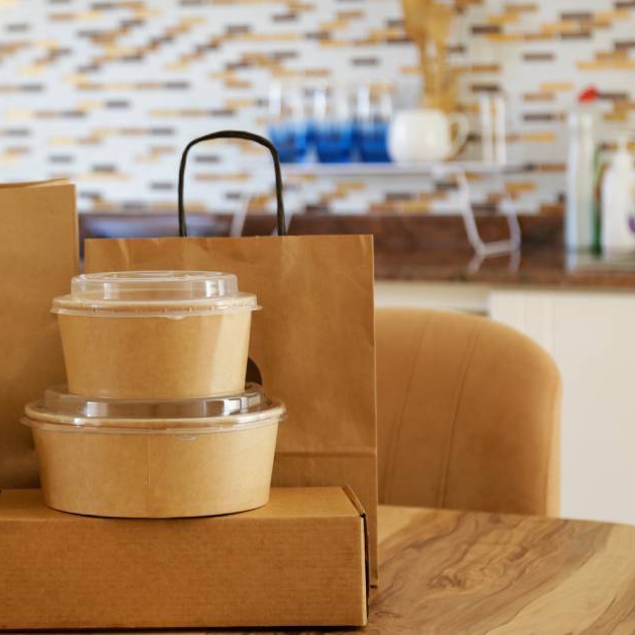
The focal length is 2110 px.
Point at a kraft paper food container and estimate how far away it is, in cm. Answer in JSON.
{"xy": [155, 454], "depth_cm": 121.4}
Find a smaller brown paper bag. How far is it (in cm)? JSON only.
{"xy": [292, 336], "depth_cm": 131.5}
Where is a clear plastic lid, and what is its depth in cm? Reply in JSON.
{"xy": [152, 413], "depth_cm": 122.4}
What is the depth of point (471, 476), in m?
1.77
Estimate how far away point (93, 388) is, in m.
1.24
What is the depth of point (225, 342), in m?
1.23
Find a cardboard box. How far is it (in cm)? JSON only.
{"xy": [179, 567], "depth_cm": 123.7}
